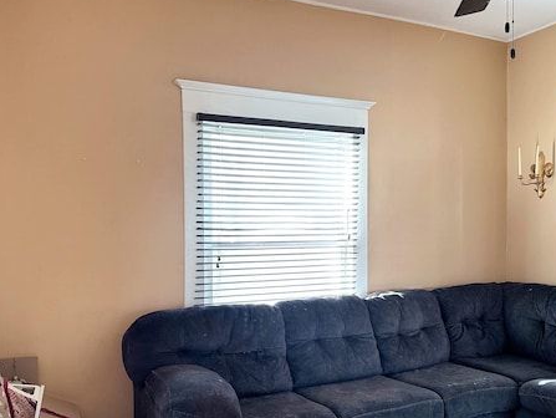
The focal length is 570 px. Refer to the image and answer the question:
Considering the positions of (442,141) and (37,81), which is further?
(442,141)

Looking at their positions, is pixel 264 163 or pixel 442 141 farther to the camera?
pixel 442 141

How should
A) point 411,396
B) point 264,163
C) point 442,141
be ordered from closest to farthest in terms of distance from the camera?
1. point 411,396
2. point 264,163
3. point 442,141

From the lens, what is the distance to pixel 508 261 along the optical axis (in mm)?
4634

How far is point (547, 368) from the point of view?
141 inches

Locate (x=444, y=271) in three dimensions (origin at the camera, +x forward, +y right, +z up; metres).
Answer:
(4.35, 1.30, -0.49)

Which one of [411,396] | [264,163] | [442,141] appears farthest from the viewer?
[442,141]

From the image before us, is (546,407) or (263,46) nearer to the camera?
(546,407)

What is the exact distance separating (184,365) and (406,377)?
4.49ft

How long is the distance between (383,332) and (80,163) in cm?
212

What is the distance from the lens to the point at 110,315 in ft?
10.7

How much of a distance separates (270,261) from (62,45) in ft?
5.72

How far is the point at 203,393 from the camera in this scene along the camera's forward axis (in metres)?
2.53

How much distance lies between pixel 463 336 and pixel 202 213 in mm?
2020

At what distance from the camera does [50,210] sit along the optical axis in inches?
124

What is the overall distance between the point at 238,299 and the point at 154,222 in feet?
2.35

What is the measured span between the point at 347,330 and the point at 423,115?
180cm

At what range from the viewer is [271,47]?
3739 millimetres

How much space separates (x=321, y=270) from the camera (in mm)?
3844

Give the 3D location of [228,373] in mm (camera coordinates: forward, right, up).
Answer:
(3114, -276, -917)

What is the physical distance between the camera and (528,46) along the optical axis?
177 inches

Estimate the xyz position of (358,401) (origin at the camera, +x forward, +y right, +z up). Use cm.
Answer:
(294, 43, -102)

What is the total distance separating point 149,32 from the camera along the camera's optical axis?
3.40 m
